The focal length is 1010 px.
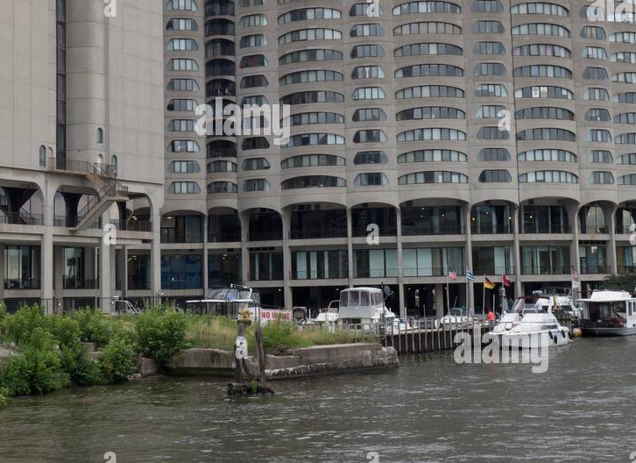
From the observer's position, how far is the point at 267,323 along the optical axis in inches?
2502

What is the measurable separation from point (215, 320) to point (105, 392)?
1485 centimetres

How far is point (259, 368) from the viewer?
52397 millimetres

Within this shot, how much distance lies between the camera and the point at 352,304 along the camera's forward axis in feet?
265

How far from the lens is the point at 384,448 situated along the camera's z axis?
3327 cm

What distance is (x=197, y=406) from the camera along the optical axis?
44.7 m

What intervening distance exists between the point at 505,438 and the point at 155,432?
12170 mm

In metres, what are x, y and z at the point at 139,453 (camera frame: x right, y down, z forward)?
(-5.59, 6.94, 31.88)

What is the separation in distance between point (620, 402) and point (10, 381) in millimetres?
27916

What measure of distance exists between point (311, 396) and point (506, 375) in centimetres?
1607

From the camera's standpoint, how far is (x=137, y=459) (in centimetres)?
3100

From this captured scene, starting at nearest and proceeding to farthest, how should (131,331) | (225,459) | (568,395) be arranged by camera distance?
(225,459), (568,395), (131,331)

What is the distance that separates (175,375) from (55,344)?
8.44 metres

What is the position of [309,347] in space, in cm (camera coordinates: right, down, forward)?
(-53, 679, 6007)

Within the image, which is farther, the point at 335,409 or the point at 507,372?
the point at 507,372

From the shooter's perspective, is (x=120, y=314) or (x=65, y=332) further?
(x=120, y=314)

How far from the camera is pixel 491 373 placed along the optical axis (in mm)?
62288

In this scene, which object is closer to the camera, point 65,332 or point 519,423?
point 519,423

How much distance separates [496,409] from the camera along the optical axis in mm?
43525

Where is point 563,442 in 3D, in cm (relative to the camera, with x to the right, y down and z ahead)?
(802, 688, 3449)

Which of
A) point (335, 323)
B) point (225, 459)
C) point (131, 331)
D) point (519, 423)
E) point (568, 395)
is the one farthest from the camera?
point (335, 323)

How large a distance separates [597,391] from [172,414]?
21.1 metres

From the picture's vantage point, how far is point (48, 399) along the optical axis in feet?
156
